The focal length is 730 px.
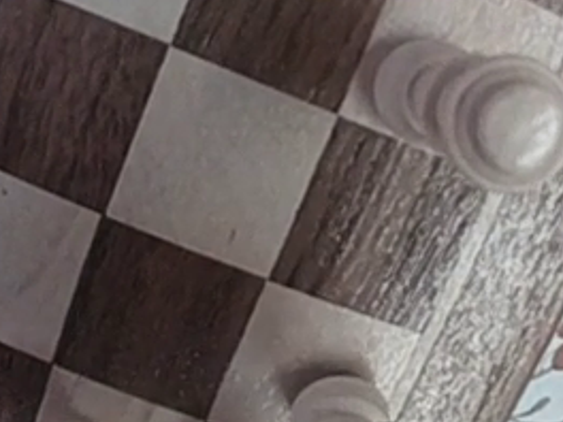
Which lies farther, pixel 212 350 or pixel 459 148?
pixel 212 350

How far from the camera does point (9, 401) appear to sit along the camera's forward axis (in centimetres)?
12.9

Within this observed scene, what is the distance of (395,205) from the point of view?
122 mm

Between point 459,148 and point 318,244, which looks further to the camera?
point 318,244

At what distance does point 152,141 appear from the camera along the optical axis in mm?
118

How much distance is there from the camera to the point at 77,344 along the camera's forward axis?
0.13 m

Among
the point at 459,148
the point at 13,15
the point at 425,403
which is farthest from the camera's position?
the point at 425,403

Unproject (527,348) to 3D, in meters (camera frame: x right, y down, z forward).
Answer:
(0.046, 0.027, 0.131)

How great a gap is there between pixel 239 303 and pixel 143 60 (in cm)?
4.4

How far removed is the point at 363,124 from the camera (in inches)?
4.66

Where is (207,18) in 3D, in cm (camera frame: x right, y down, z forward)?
(-1.2, -3.1, 11.3)

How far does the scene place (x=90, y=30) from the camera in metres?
0.11

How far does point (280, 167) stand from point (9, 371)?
6.3cm

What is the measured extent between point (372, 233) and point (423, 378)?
0.03m

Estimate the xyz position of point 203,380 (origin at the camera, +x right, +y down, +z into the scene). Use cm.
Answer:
(-1.4, 3.1, 12.9)

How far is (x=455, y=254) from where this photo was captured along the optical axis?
0.410ft

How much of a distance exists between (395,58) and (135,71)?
0.04 meters

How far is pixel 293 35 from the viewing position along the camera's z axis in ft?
0.37

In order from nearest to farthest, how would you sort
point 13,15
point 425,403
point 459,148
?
point 459,148 < point 13,15 < point 425,403

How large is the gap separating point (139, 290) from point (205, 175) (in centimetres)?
2.4

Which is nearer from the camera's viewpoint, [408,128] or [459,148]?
[459,148]

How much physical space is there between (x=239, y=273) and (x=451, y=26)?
0.179 feet

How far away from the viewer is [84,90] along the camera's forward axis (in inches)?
4.52
